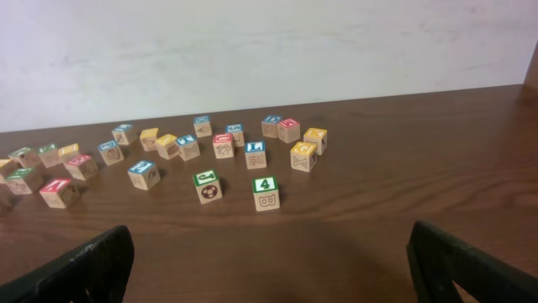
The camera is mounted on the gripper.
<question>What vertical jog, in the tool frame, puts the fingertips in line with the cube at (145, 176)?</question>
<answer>Down by 12.5 centimeters</answer>
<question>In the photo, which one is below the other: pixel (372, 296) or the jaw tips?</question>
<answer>Pixel (372, 296)</answer>
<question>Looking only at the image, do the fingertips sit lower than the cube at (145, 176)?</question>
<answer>Yes</answer>
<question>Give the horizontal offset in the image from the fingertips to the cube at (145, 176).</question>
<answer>Left by 17.6 centimeters</answer>
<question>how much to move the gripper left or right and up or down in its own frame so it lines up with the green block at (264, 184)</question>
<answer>Left by 0.4 centimeters, down by 10.5 centimeters</answer>
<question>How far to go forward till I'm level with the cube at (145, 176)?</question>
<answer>26.7 centimeters</answer>
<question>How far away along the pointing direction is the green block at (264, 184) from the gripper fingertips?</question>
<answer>21.4 centimeters</answer>
